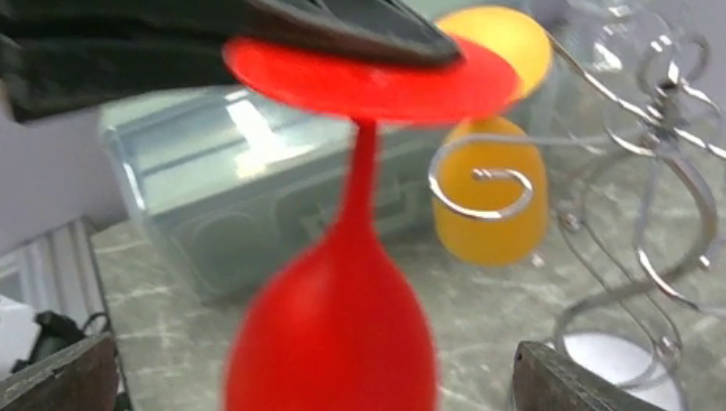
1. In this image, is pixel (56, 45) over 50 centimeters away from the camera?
no
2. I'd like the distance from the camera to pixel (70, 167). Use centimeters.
80.8 centimeters from the camera.
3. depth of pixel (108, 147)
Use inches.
About 24.5 inches from the camera.
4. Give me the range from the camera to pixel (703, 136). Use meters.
That's 0.351 meters.
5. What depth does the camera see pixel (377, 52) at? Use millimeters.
Close to 187 millimeters.
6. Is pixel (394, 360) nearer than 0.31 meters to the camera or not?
yes
